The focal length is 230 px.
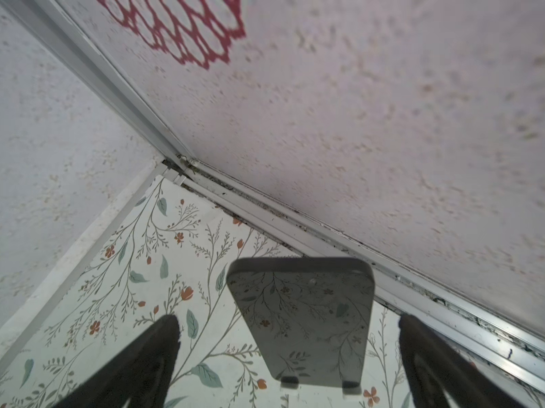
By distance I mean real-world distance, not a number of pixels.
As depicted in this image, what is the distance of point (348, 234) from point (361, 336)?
0.190 m

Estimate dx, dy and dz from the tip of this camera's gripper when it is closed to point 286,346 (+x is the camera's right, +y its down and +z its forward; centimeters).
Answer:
(0.3, 3.6, 5.1)

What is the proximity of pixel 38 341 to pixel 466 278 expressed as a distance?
523mm

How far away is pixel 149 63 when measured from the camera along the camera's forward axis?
24.3 centimetres

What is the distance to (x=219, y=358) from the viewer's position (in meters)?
0.261

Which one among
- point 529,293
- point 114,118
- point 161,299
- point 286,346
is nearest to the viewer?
point 286,346

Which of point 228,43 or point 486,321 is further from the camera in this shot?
point 486,321

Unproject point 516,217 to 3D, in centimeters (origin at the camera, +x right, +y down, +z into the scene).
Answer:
(14.9, 0.8, 12.8)

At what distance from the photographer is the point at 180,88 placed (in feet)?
0.815

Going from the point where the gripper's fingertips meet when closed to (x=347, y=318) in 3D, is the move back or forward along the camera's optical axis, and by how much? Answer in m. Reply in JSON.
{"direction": "forward", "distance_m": 0.020}

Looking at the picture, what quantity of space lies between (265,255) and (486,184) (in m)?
0.225

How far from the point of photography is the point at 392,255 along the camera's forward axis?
27.7cm

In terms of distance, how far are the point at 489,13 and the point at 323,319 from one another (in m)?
0.134

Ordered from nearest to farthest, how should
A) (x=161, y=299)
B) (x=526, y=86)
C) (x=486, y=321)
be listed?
(x=526, y=86) → (x=486, y=321) → (x=161, y=299)

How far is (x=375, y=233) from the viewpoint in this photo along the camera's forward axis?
0.834 feet

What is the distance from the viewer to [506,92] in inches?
3.25

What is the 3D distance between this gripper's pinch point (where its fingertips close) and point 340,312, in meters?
0.033

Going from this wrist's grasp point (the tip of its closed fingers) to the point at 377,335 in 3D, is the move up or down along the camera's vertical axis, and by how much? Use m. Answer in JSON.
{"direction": "down", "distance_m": 0.077}

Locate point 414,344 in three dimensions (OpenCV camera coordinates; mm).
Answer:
(52, 48, 81)

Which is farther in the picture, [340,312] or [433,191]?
[433,191]

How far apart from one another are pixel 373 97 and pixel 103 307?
0.389 meters

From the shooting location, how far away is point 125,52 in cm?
25.0

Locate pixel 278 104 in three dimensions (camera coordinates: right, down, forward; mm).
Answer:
(5, -72, 174)

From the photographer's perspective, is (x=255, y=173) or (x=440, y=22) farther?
(x=255, y=173)

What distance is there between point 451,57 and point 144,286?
0.370 m

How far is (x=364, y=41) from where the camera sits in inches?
3.91

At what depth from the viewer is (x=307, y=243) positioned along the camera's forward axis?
1.049ft
